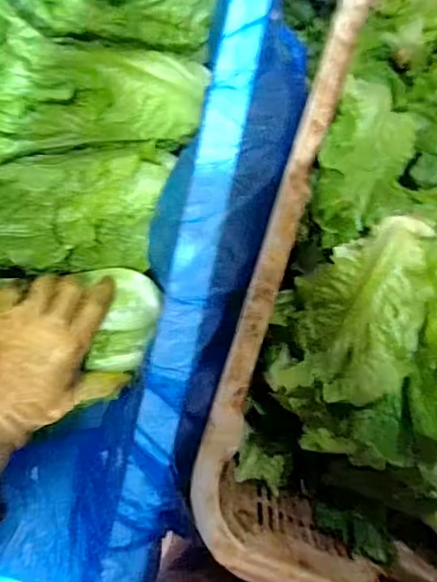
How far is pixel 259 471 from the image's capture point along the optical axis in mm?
538

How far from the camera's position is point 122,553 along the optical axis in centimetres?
38.5

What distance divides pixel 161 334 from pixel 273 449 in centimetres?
26.6

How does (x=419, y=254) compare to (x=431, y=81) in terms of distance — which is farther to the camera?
(x=431, y=81)

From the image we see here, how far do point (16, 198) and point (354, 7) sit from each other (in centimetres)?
33.2

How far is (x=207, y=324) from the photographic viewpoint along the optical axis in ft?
1.291

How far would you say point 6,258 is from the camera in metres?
0.446

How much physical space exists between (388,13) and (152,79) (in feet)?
1.132

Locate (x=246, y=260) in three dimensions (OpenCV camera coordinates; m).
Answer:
(0.023, -0.026, 0.417)

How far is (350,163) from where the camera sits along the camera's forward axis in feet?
1.593

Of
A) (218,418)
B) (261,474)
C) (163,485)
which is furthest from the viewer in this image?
(261,474)

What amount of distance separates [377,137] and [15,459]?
1.460 feet

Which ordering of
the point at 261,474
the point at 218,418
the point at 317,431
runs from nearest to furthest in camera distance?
the point at 218,418 < the point at 317,431 < the point at 261,474

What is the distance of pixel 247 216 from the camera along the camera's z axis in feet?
1.315

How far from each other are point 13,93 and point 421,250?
0.373 metres

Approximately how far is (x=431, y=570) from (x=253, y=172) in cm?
43.6

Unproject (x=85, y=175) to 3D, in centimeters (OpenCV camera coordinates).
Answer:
(-11.7, -10.2, 43.3)

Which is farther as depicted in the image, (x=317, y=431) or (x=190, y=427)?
(x=317, y=431)

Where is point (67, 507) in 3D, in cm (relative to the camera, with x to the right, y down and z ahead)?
(-11.9, 16.9, 41.4)

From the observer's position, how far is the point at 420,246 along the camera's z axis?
432 millimetres

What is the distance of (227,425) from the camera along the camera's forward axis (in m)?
0.428

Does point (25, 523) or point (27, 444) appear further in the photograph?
point (27, 444)

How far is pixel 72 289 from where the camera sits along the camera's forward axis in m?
0.422
